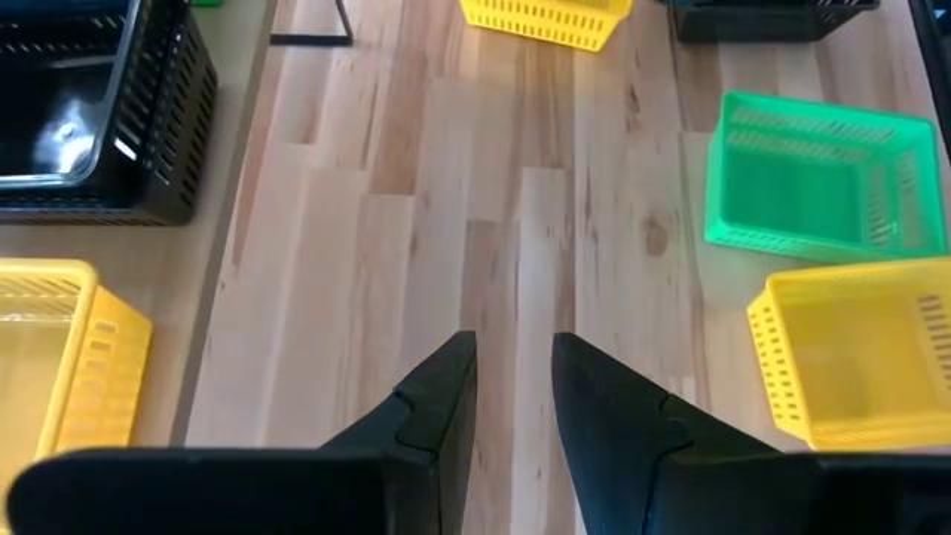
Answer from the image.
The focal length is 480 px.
<question>Does the black basket @ (107,98) lie closer to the camera than the yellow basket @ (572,23), or farther from it?</question>
<answer>Closer</answer>
<question>Judging by the photo, are the gripper fingertips left of the green basket @ (823,183) or right of it?</question>
<answer>Left</answer>
<question>Which direction, right or left, gets the green basket @ (823,183) over to the yellow basket @ (572,23)?</question>
<answer>Left</answer>
<question>In the wrist camera image, does the black basket @ (107,98) need to be moved right or left to be at the green basket @ (823,183)?</question>
<answer>Right</answer>
<question>Relative to the camera, is the green basket @ (823,183) closer or farther than the black basket @ (107,98)?</question>
<answer>Farther</answer>
<question>Gripper should avoid the black basket @ (107,98). Up or down in the image?</question>
<answer>Down</answer>
<question>Picture-wise, is the yellow basket @ (572,23) up or down from the green basket @ (823,183)?</question>
<answer>Up</answer>
